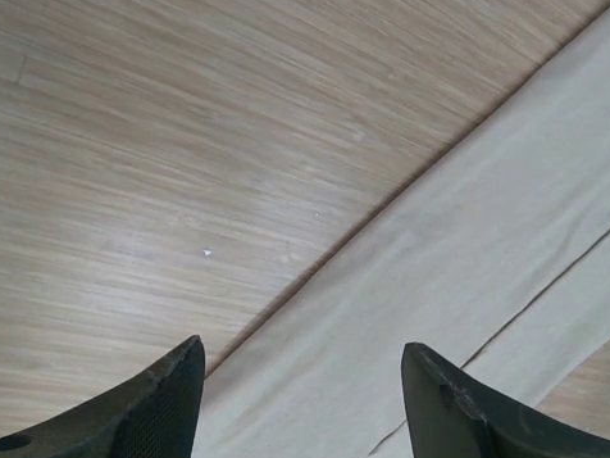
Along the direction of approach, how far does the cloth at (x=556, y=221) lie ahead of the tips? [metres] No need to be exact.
0.16
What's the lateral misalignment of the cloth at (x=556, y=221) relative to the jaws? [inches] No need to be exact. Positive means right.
+6
